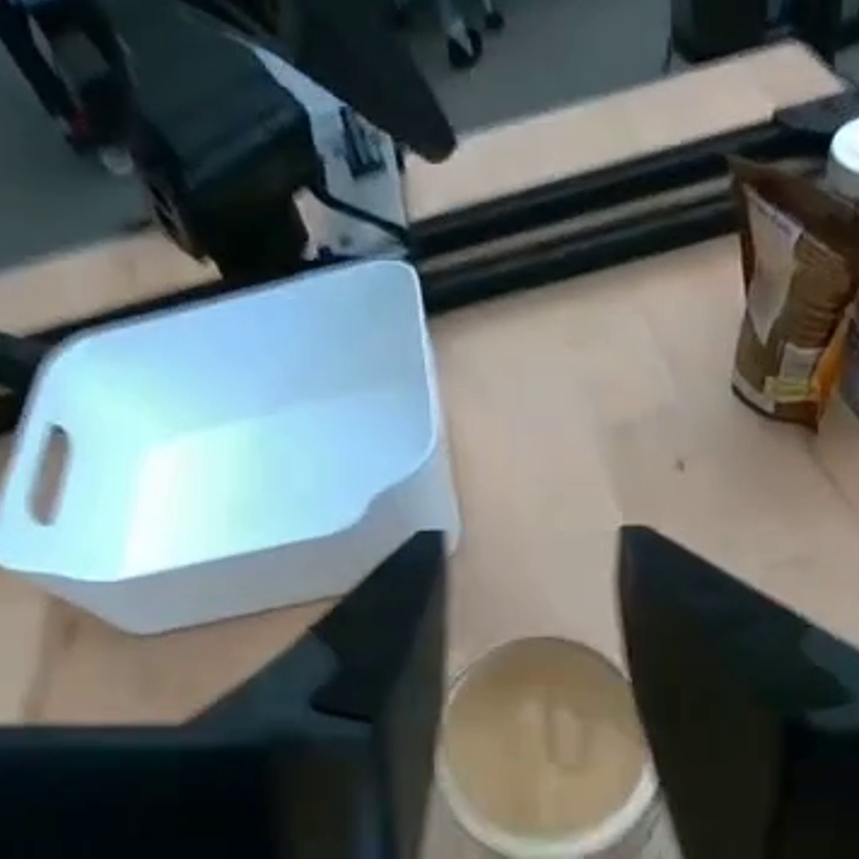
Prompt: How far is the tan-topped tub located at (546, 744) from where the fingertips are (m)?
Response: ~0.106 meters

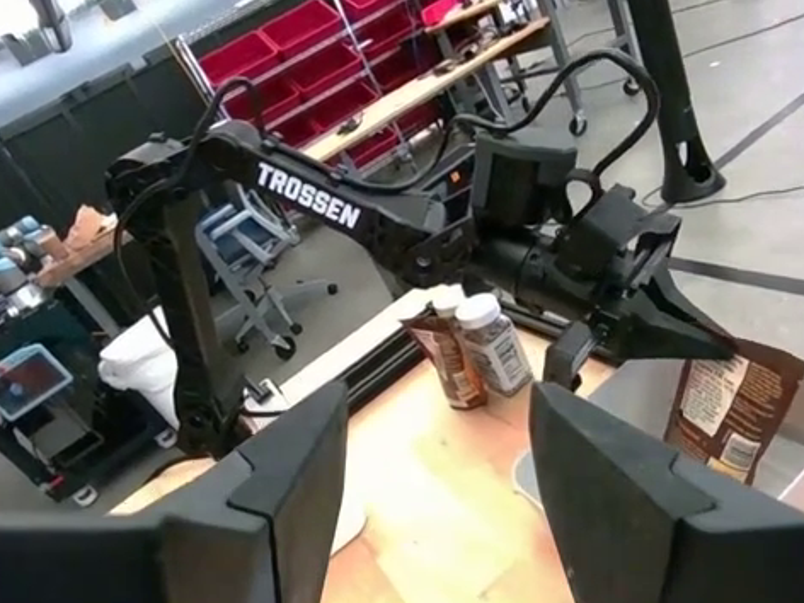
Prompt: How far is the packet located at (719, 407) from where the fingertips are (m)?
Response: ~0.364 meters

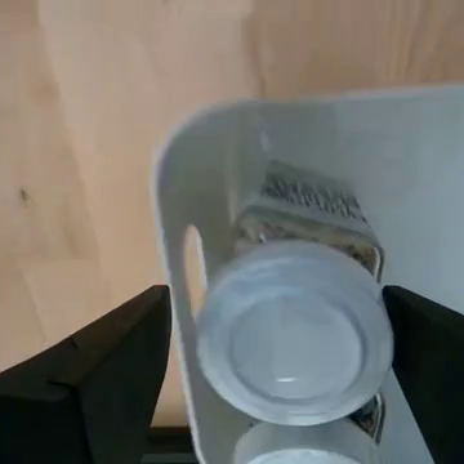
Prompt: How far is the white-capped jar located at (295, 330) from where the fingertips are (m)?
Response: ~0.021 meters

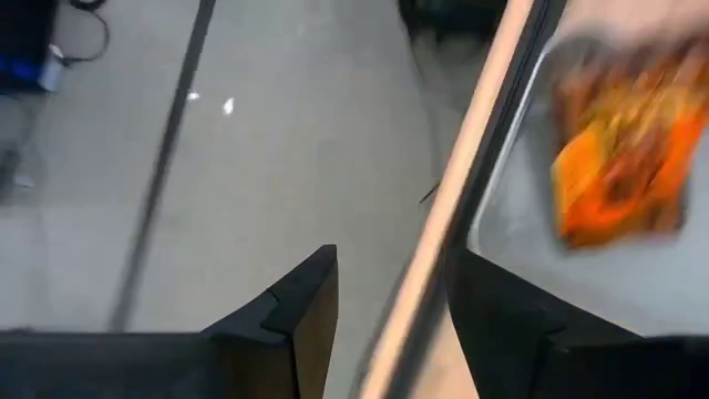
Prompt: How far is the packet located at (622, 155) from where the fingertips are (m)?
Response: ~0.180 meters

